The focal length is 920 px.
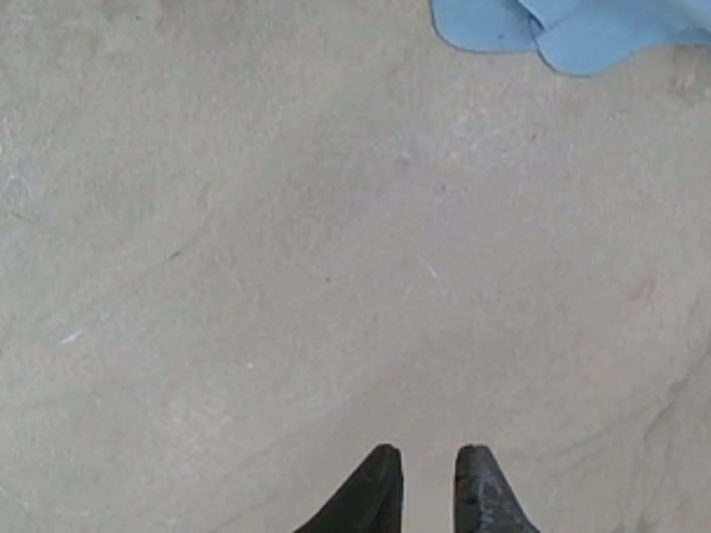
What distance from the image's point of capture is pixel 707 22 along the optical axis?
0.745 ft

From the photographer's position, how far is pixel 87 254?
0.716 ft

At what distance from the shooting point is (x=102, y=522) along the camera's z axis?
24.5cm

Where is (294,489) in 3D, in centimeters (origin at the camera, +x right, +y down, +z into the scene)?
(-1.7, 6.2, 25.6)

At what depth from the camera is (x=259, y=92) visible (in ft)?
0.702

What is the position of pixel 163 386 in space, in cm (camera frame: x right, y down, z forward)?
(-4.7, 3.0, 23.5)

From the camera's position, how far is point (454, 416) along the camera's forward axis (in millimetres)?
260

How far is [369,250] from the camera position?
235 mm

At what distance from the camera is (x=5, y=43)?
19.9 cm

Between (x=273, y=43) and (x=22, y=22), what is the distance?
0.166 feet

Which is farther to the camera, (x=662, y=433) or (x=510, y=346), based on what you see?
(x=662, y=433)

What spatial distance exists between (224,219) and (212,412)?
52mm

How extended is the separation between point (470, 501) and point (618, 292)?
15.9 centimetres

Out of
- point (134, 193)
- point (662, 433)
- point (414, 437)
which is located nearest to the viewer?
point (134, 193)

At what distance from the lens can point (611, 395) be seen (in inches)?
10.71

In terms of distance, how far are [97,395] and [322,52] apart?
0.099 m

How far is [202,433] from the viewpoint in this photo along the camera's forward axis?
0.795 feet

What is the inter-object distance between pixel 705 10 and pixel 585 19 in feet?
0.101

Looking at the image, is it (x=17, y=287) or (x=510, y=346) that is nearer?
(x=17, y=287)

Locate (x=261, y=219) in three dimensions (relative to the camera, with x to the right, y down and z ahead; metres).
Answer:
(-0.022, -0.011, 0.225)

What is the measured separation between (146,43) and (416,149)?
66 millimetres

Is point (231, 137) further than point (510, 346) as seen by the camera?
No

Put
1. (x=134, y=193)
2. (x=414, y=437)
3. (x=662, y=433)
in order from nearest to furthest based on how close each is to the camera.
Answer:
(x=134, y=193) → (x=414, y=437) → (x=662, y=433)
